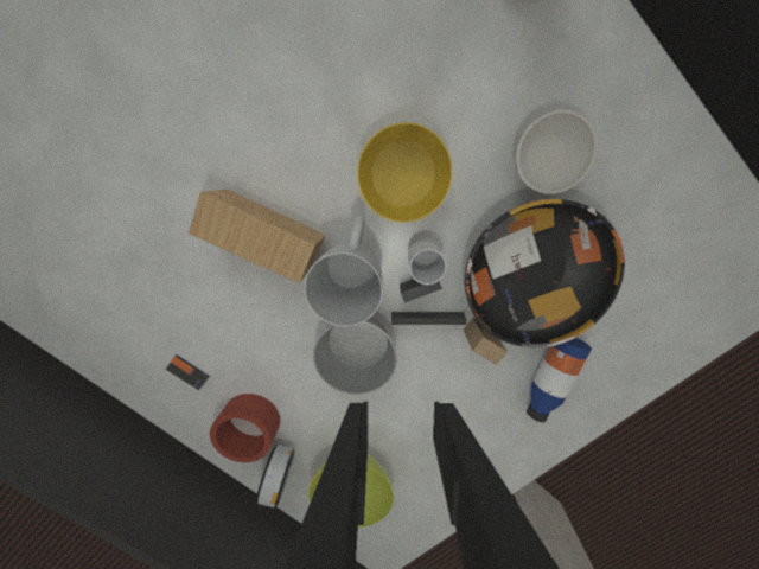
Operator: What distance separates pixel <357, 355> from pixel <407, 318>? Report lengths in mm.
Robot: 104
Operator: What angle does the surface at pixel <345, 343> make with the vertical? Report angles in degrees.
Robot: 90
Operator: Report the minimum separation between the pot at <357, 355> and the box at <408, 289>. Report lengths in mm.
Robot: 46
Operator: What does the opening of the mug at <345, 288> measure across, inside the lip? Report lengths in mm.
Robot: 85
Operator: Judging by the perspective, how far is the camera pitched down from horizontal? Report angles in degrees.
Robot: 71
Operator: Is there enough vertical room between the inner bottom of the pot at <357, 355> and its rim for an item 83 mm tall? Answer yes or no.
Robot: No
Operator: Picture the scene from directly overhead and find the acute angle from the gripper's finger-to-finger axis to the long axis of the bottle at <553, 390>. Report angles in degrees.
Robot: 75
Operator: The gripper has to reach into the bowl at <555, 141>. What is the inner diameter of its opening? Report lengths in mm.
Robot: 84
